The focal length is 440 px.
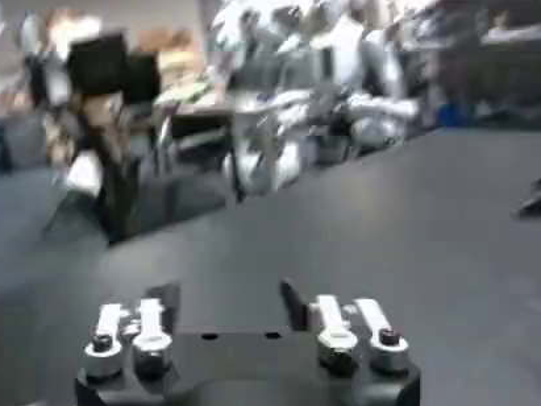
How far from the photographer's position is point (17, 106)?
5240 millimetres

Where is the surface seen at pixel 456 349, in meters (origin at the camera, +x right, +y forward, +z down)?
(0.145, 0.369, 0.116)

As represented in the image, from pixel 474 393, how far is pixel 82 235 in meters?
3.086

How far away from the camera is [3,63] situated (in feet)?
18.040

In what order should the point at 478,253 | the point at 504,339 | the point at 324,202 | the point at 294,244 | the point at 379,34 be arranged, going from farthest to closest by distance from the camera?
the point at 379,34, the point at 324,202, the point at 294,244, the point at 478,253, the point at 504,339

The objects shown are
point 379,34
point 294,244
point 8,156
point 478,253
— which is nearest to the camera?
point 478,253

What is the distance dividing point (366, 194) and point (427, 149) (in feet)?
0.723

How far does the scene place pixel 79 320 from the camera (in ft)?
1.544

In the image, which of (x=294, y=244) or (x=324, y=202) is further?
(x=324, y=202)

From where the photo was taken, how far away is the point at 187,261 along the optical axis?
567 millimetres

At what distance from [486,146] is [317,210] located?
0.350m

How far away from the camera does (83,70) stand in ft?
7.429

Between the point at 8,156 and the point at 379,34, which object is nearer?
the point at 379,34

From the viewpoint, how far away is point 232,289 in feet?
1.614

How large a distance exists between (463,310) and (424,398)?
0.114m

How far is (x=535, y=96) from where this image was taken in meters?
3.910

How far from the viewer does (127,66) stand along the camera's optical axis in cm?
232.8

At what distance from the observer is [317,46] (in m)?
2.182

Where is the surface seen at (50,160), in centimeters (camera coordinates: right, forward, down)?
(-295.0, 546.9, -57.3)

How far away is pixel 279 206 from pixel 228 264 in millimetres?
181

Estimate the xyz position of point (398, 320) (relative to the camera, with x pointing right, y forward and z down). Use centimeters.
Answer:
(11.2, 40.9, 10.5)

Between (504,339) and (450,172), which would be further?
(450,172)

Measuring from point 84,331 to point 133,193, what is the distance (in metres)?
1.251
